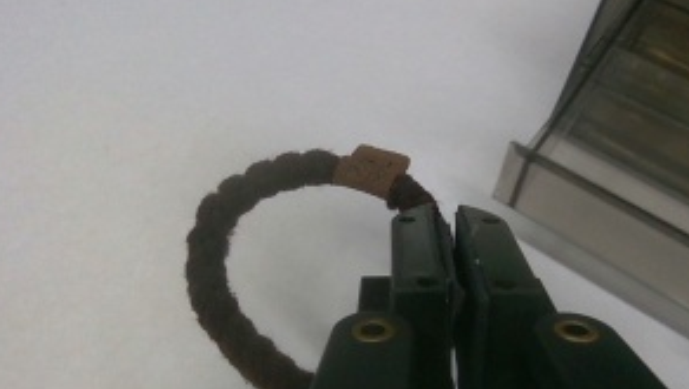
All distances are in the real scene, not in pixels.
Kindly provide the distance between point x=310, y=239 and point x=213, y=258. 10 centimetres
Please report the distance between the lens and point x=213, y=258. 9 centimetres
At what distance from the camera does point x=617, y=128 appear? 21 centimetres
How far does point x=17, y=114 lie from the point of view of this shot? 24 centimetres
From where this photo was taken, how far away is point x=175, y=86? 24 centimetres
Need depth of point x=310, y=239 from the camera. 19 centimetres
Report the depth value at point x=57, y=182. 21 centimetres
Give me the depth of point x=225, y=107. 23 centimetres
